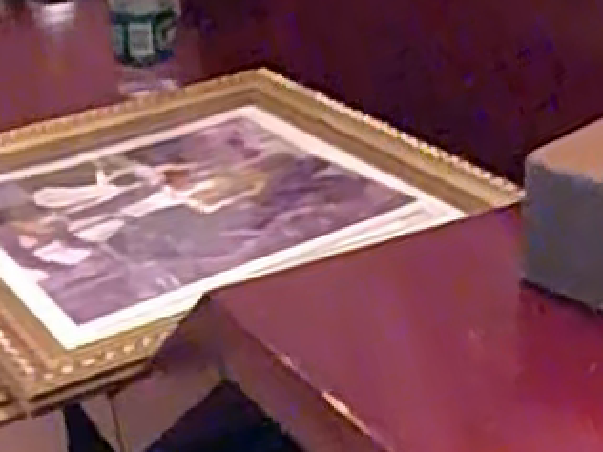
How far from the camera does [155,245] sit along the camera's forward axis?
976 mm

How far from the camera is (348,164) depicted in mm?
1100

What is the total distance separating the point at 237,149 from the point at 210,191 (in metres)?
0.130

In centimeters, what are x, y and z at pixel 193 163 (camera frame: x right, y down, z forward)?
(-10.4, -6.1, 117.0)

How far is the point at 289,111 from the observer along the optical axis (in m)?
1.198

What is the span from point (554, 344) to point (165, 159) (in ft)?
2.140

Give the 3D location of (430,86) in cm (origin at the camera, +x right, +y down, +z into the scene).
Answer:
(14.5, -16.0, 142.0)

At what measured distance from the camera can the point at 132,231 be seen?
999 millimetres

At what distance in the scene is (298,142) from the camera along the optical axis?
116.3 cm

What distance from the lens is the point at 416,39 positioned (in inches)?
53.86

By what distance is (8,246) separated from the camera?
970 millimetres

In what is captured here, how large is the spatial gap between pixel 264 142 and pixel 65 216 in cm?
23.0

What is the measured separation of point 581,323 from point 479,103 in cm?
80.5

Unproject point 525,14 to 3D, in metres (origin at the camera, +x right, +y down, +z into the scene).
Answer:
(0.213, -0.204, 1.206)

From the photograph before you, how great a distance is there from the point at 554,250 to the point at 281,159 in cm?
56.0

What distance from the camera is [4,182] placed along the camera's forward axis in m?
1.127

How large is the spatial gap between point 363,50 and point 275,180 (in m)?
0.409

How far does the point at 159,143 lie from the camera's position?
3.897 feet

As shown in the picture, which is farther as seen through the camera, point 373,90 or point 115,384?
point 373,90
